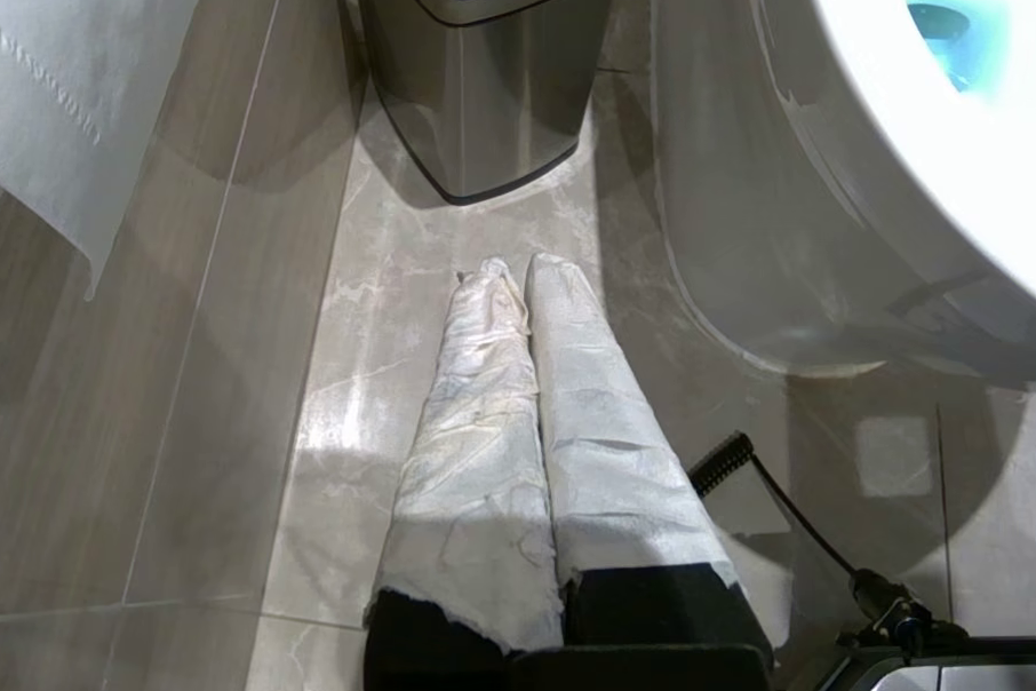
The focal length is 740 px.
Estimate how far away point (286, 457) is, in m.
0.714
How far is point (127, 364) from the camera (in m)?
0.395
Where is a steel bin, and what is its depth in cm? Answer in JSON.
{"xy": [483, 74], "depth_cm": 60.6}
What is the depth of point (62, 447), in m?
0.345
